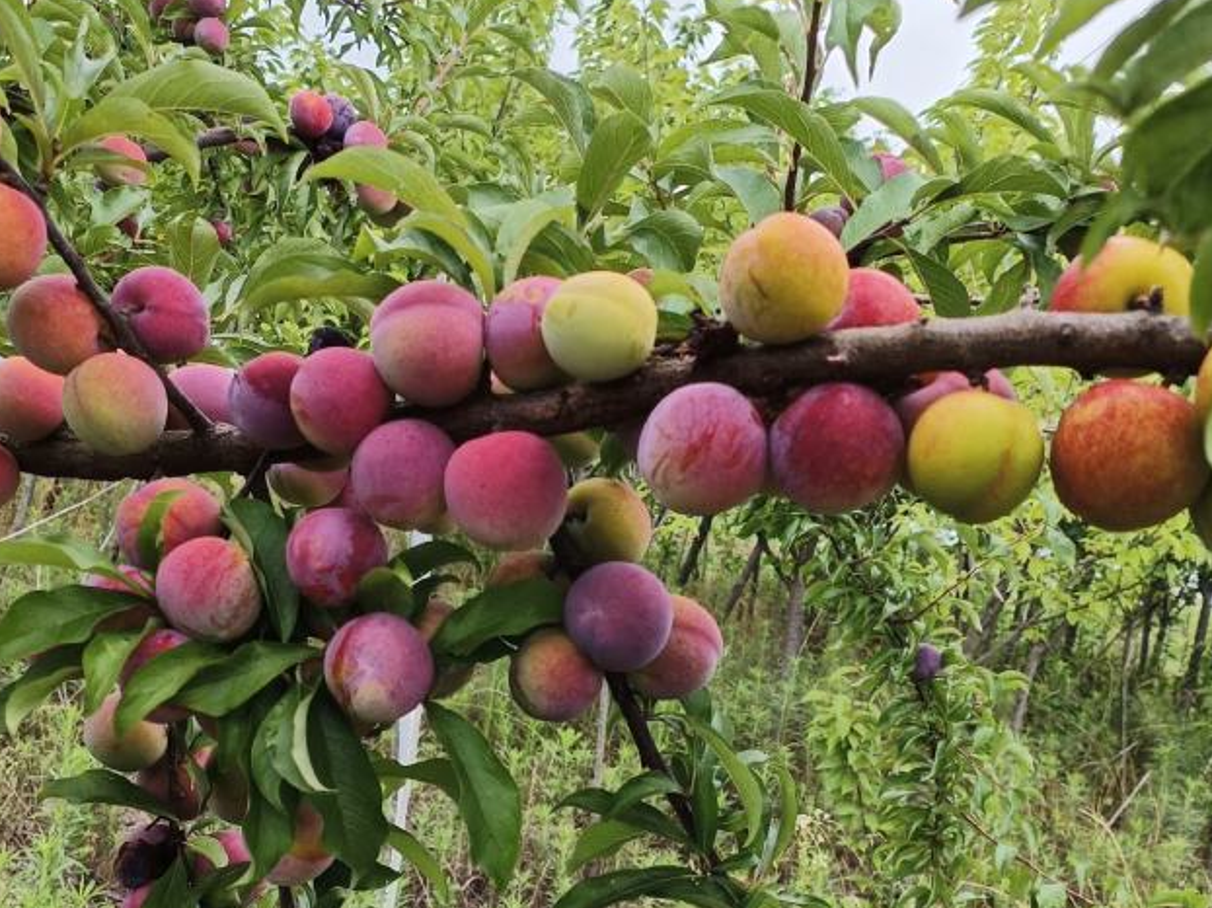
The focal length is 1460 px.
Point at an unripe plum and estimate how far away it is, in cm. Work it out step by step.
Position in the image: (1127, 456)
Edges: (1053, 474), (1201, 435)
Apparent size = √((1201 - 1053)² + (474 - 435)²) = 153 px
Actual size ≈ 4.2 cm
Depth = focal length · actual size / apparent size = 1460 · 4.2 / 153 = 40.1 cm
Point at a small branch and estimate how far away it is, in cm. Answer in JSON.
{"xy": [813, 20], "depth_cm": 56.5}
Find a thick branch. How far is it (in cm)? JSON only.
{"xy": [665, 375], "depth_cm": 47.8}
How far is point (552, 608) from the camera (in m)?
0.53
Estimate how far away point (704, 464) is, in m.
0.46
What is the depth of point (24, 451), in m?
0.57
